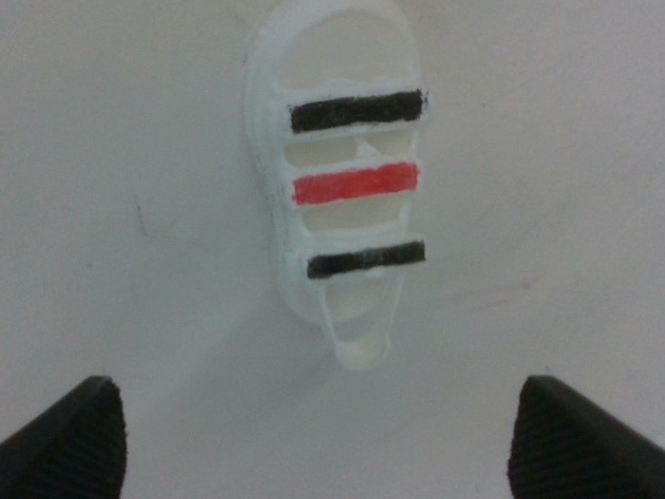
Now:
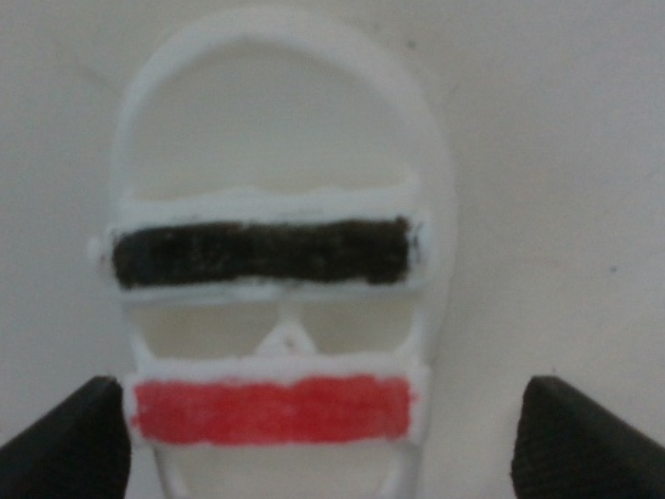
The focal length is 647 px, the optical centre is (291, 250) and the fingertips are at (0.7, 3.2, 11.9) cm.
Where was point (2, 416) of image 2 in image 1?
[150, 225]
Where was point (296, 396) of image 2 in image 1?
[380, 173]
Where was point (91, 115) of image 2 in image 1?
[235, 40]
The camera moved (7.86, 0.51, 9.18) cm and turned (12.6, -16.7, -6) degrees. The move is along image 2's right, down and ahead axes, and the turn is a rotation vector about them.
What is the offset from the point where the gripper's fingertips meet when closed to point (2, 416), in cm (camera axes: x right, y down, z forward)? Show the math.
Match in image 1: (150, 225)
Lens distortion: small
Without the rotation = (150, 225) rotated by (-12.6, 16.7, 6) degrees = (336, 364)
Disparity in x = 336 - 2 = 334 px
Pixels from centre = 336 - 291 = 45 px
Depth = (focal length · move right - pixels from centre · move ahead) / disparity = (647 · 7.86 - 45 · 9.18) / 334 = (5085.42 - 413.1) / 334 = 4672.32 / 334 = 14.0 cm
Right of the camera = (x - centre x) · depth / focal length = (2 - 291) · 14.0 / 647 = -6.3 cm
Down from the camera = (y - centre y) · depth / focal length = (416 - 250) · 14.0 / 647 = 3.6 cm
Offset = (right, down, depth) - fingertips = (-6.3, 3.6, 14.0) - (0.7, 3.2, 11.9) = (-7.0, 0.4, 2.1) cm
Is that point where the fingertips would close? no
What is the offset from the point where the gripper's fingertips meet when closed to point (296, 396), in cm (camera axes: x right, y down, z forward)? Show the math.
Match in image 1: (380, 173)
Lens distortion: small
Without the rotation = (380, 173) rotated by (-12.6, 16.7, 6) degrees = (587, 337)
Disparity in x = 587 - 296 = 291 px
Pixels from centre = 587 - 291 = 296 px
Depth = (focal length · move right - pixels from centre · move ahead) / disparity = (647 · 7.86 - 296 · 9.18) / 291 = (5085.42 - 2717.28) / 291 = 2368.14 / 291 = 8.1 cm
Right of the camera = (x - centre x) · depth / focal length = (296 - 291) · 8.1 / 647 = 0.1 cm
Down from the camera = (y - centre y) · depth / focal length = (396 - 250) · 8.1 / 647 = 1.8 cm
Offset = (right, down, depth) - fingertips = (0.1, 1.8, 8.1) - (0.7, 3.2, 11.9) = (-0.6, -1.4, -3.8) cm
Is that point where the fingertips would close? no
